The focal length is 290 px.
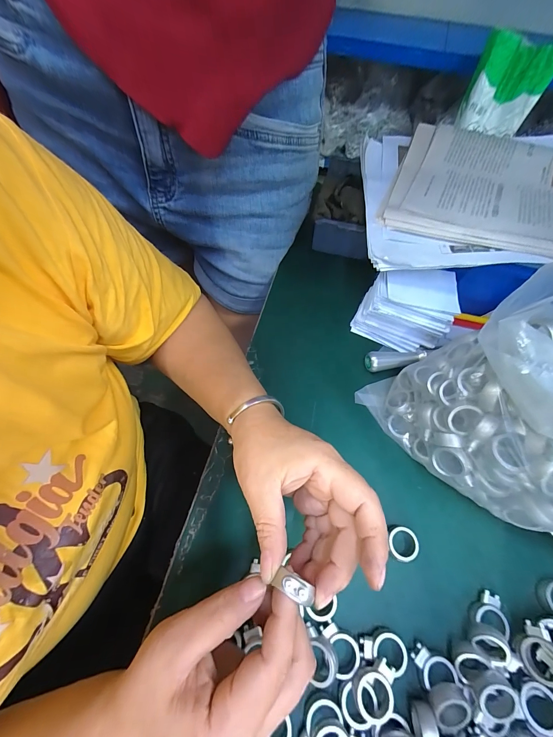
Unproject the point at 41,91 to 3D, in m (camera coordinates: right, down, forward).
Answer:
(-0.233, -0.275, 0.287)

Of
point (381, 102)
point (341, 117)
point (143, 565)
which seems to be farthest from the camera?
point (341, 117)

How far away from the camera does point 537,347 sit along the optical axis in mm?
175

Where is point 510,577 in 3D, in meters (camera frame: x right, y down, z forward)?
(0.198, 0.177, 0.244)

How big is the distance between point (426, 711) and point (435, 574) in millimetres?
83

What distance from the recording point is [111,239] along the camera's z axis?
192 mm

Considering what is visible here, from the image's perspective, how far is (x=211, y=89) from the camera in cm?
30.9

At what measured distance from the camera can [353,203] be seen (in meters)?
0.36

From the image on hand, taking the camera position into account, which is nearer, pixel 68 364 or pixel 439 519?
pixel 68 364

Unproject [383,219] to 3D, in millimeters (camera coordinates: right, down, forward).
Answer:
(110, -153, 296)

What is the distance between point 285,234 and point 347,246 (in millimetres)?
85

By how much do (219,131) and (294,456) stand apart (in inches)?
17.36

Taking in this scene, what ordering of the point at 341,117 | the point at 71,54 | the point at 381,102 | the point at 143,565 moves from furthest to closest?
1. the point at 341,117
2. the point at 381,102
3. the point at 143,565
4. the point at 71,54

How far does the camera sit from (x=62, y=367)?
169 mm

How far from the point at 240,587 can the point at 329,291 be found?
32.1 cm

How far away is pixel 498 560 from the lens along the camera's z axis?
24.7 cm

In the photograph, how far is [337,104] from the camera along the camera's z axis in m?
1.51

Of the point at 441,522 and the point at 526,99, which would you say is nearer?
the point at 441,522

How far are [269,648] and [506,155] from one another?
503 millimetres

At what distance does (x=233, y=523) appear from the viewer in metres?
0.25

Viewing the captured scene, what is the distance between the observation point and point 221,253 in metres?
0.39

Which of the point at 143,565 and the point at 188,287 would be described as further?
the point at 143,565

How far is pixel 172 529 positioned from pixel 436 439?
1.016ft
